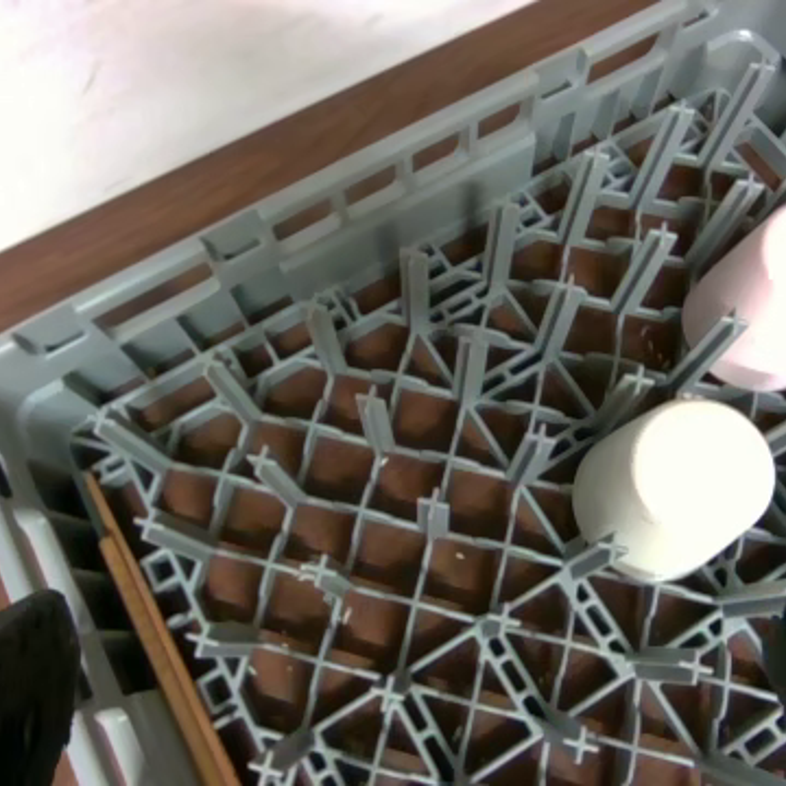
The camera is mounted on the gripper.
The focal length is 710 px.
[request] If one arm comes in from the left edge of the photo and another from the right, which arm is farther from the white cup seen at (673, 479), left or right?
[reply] left
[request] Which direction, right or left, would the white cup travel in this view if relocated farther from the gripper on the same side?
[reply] right
